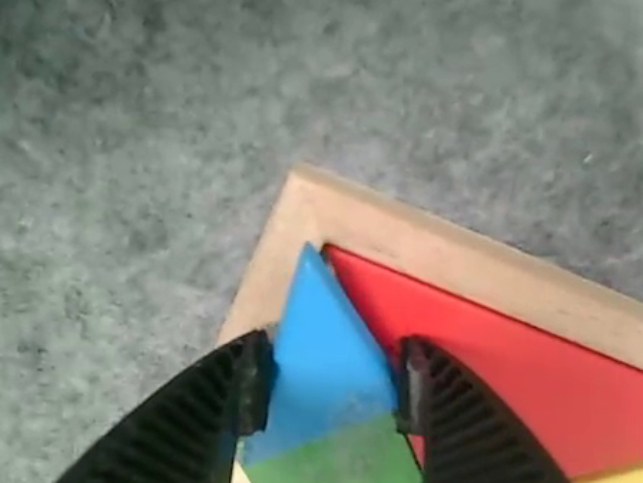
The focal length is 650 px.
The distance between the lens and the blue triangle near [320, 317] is 11.9cm.
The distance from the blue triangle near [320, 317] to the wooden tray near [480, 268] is 3.2cm.
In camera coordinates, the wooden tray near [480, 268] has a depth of 12.4cm.
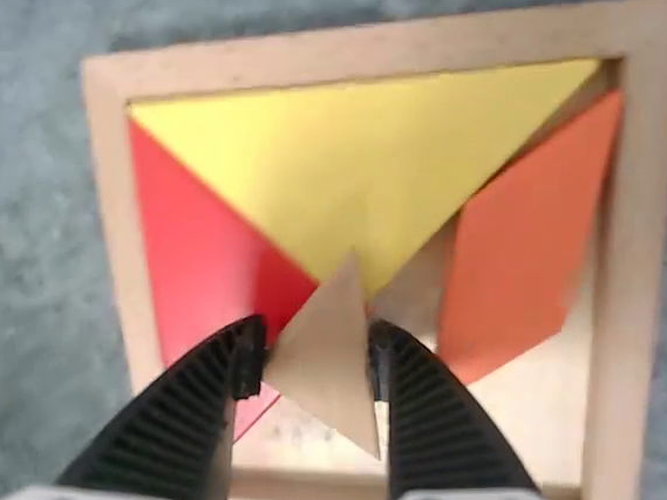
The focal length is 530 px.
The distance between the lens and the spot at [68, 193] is 14.5cm.
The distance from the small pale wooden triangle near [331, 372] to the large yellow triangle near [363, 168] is 4.6cm.
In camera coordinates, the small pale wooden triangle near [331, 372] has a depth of 11.8cm.
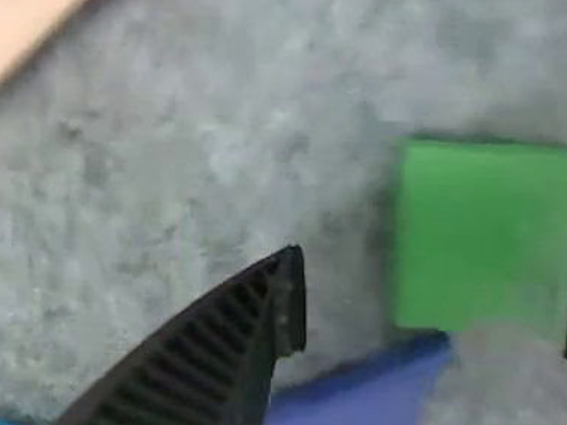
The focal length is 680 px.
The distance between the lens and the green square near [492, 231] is 12.8cm.
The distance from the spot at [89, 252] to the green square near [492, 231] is 7.7cm.
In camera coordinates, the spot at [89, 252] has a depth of 13.3cm.
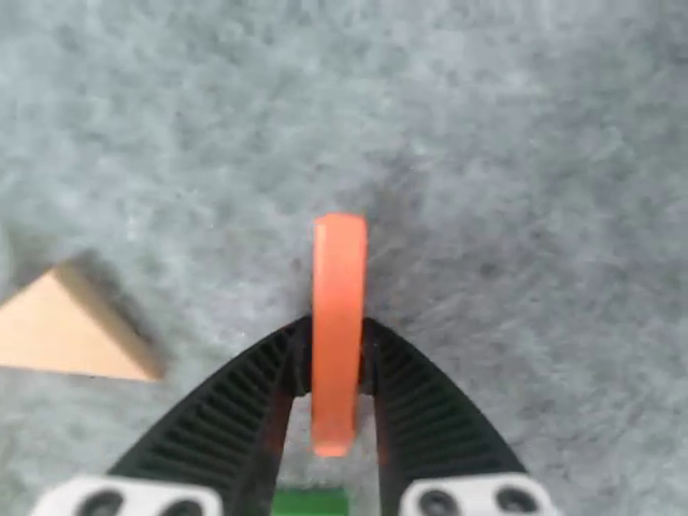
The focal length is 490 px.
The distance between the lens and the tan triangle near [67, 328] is 10.8cm.
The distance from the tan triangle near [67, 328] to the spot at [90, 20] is 6.4cm.
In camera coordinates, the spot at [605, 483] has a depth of 14.0cm.
